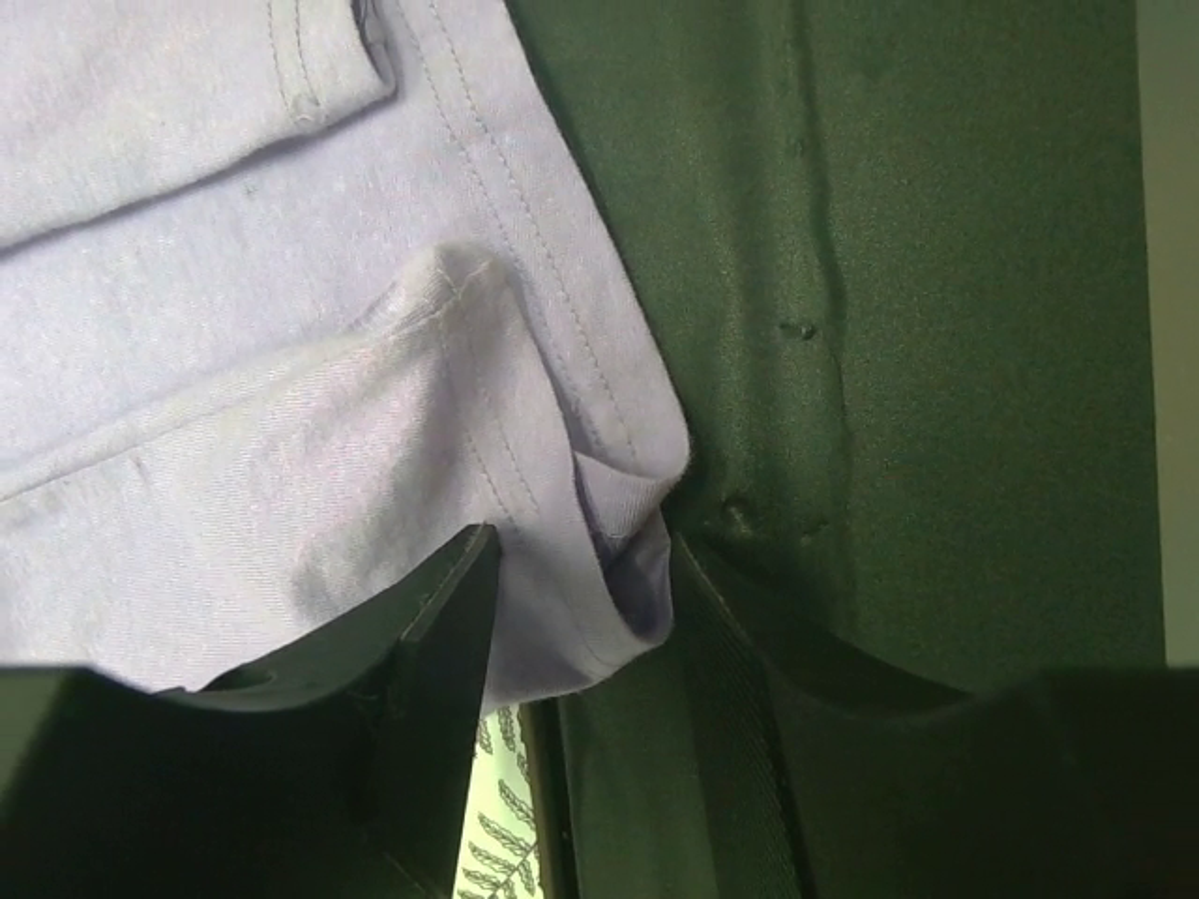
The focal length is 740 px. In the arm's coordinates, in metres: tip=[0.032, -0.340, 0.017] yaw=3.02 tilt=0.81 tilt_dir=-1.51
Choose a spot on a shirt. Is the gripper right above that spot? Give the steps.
Shirt: pixel (283, 375)
Spot straight below the gripper: (578, 545)
Error right in the image ≈ -0.067 m
Error up in the image ≈ 0.033 m
Image right, in the arm's axes = (cos(yaw), sin(yaw)) = (cos(3.02), sin(3.02)) = (-0.993, 0.121)
Image up, in the arm's axes = (-sin(yaw), cos(yaw)) = (-0.121, -0.993)
Move = error right × image right + error up × image up = -0.067 × (-0.993, 0.121) + 0.033 × (-0.121, -0.993) = (0.063, -0.041) m
Goal = tip + move = (0.032, -0.340) + (0.063, -0.041) = (0.095, -0.381) m
Length of the move = √(0.063² + (-0.041)²) = 0.075 m
Lined up (within 0.02 m)? 0.075 ≥ 0.02, so no
